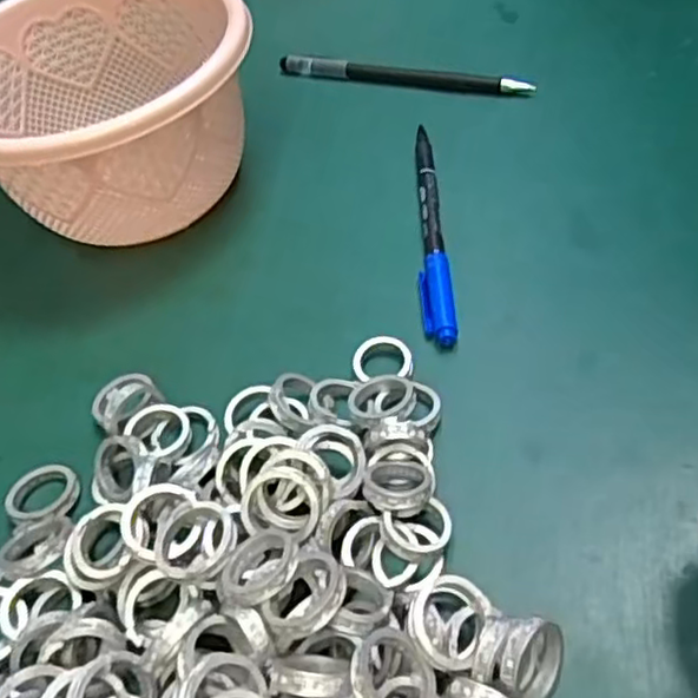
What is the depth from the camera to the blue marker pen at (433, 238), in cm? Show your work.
Opposite edges: (419, 126), (443, 350)
Real span parallel to the image plane ≈ 10.6 cm
Span in the image = √((443 − 419)² + (350 − 126)²) = 225 px
Focal length ≈ 760 px
Depth = focal length × real span / span in the image = 760 × 10.6 / 225 = 35.8 cm
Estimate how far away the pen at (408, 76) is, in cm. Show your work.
Opposite edges: (279, 64), (535, 92)
Real span parallel to the image plane ≈ 15.3 cm
Span in the image = √((535 − 279)² + (92 − 64)²) = 258 px
Depth = focal length × real span / span in the image = 760 × 15.3 / 258 = 45.1 cm
